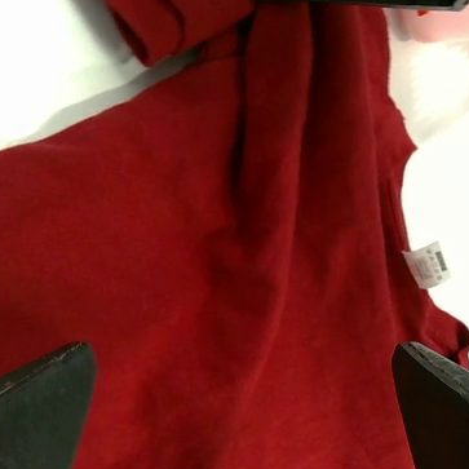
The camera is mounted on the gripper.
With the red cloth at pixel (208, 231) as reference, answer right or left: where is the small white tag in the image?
right

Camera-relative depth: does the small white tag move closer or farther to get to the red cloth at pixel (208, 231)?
closer

